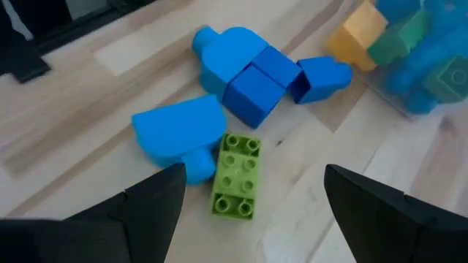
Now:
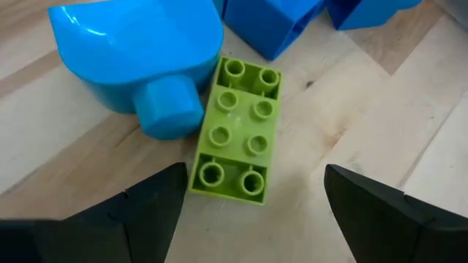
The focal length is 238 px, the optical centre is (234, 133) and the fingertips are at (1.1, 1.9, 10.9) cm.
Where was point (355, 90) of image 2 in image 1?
[309, 144]
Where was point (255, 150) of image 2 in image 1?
[247, 189]
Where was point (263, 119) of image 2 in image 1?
[250, 170]
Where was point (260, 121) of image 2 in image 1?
[248, 171]
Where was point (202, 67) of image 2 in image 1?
[214, 142]
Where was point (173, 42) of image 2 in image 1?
[198, 130]
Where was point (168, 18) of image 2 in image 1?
[195, 116]
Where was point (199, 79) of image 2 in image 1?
[212, 148]
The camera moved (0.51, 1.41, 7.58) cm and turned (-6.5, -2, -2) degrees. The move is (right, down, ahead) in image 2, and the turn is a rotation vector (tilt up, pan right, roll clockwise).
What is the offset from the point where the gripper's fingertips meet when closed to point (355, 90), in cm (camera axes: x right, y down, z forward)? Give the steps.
Same point in image 1: (309, 144)
Lens distortion: small
Corrected for the turn = (309, 144) rotated by (6.5, 2, 2) degrees = (318, 120)
Parallax in x = 318 - 355 = -37 px
Pixels from centre = 318 - 234 = 84 px
Depth = (focal length · move right - pixels from centre · move ahead) / parallax = (238 · 0.51 - 84 · 7.58) / (-37) = (121.38 - 636.72) / (-37) = -515.34 / (-37) = 13.9 cm
Right of the camera = (x - centre x) · depth / focal length = (355 - 234) · 13.9 / 238 = 7.1 cm
Down from the camera = (y - centre y) · depth / focal length = (90 - 133) · 13.9 / 238 = -2.5 cm
Offset = (right, down, depth) - fingertips = (7.1, -2.5, 13.9) - (1.1, 1.9, 10.9) = (6.0, -4.4, 3.0) cm
Would closing now pinch that exact spot? no
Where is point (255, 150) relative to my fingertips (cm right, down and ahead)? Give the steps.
Same point in image 1: (247, 189)
Lens distortion: small
Corrected for the turn = (247, 189) rotated by (6.5, 2, 2) degrees = (254, 162)
Parallax in y = 162 - 150 = 12 px
Pixels from centre = 162 - 133 = 29 px
Depth = (focal length · move down - pixels from centre · move ahead) / parallax = (238 · 1.41 - 29 · 7.58) / 12 = (335.58 - 219.82) / 12 = 115.76 / 12 = 9.6 cm
Right of the camera = (x - centre x) · depth / focal length = (255 - 234) · 9.6 / 238 = 0.8 cm
Down from the camera = (y - centre y) · depth / focal length = (150 - 133) · 9.6 / 238 = 0.7 cm
Offset = (right, down, depth) - fingertips = (0.8, 0.7, 9.6) - (1.1, 1.9, 10.9) = (-0.3, -1.2, -1.3) cm
Would closing now pinch that exact spot? maybe
